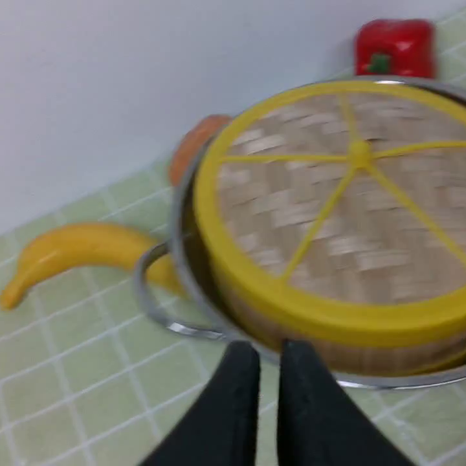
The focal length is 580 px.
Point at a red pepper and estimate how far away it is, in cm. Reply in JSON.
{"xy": [395, 41], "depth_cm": 50.9}
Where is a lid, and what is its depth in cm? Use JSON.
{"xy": [369, 201], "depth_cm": 34.6}
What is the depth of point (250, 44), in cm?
53.5
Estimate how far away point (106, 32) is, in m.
0.456
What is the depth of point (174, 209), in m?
0.410
